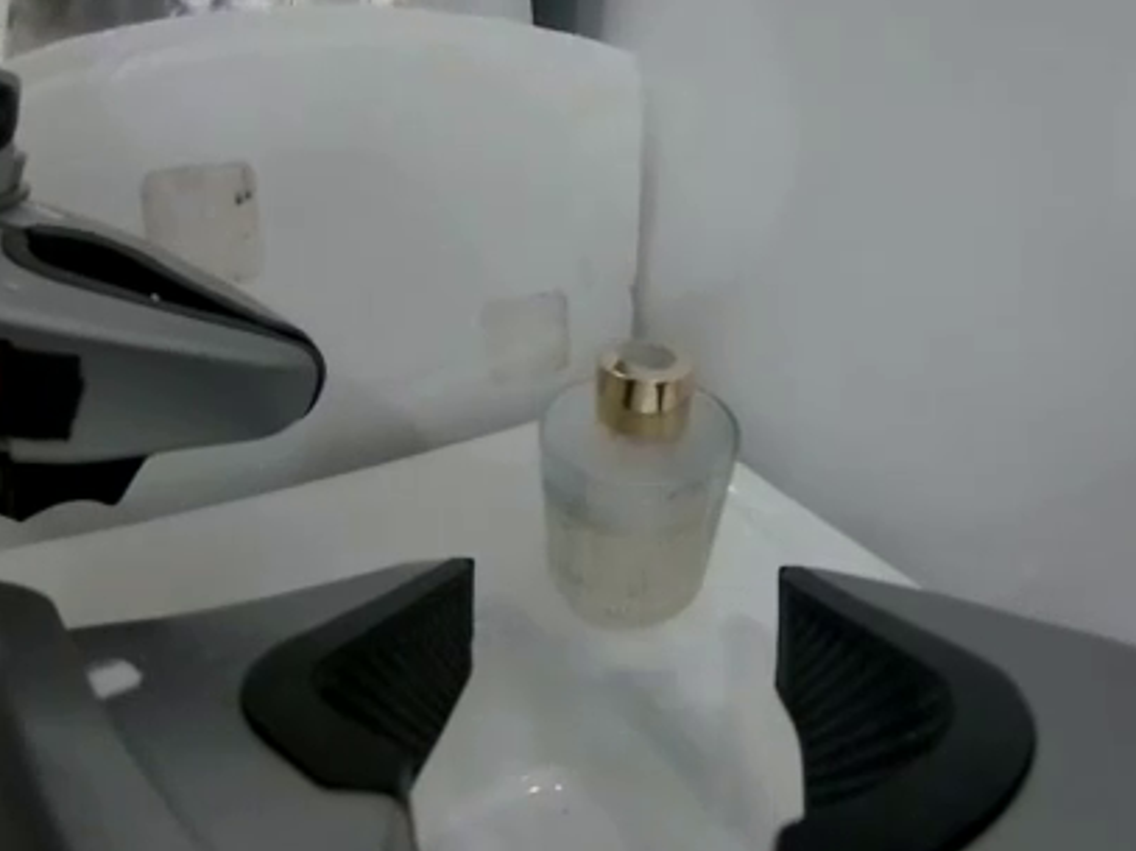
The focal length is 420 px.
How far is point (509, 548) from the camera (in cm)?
15.6
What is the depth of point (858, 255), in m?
0.166
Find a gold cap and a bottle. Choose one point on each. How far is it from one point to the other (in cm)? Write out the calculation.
Gold cap: at (646, 380), depth ≈ 11.5 cm
Bottle: at (637, 450), depth ≈ 11.7 cm
Offset in the image plane ≈ 2.0 cm
Depth offset = 11.7 - 11.5 = 0.2 cm
Distance = sqrt(offset in the image plane^2 + depth offset^2) = sqrt(2.0^2 + 0.2^2) = 2.0 cm
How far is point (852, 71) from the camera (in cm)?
14.4
